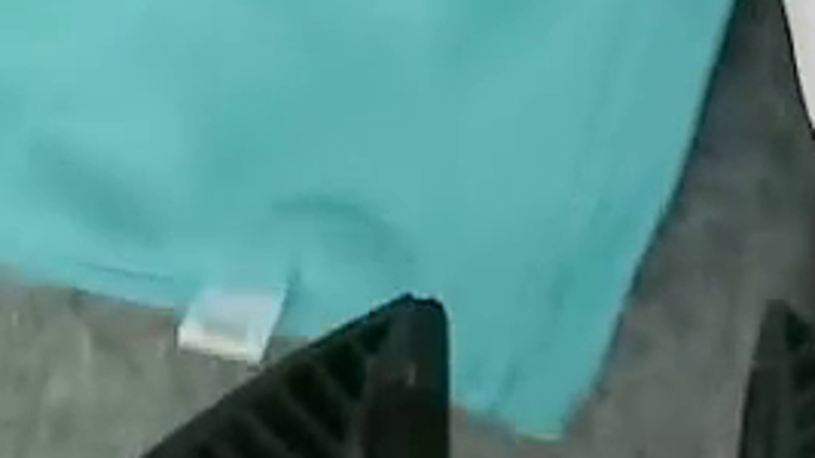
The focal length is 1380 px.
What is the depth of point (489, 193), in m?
0.245
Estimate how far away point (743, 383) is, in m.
0.260
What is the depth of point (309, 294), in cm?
24.2
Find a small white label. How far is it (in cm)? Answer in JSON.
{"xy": [233, 322], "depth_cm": 24.0}
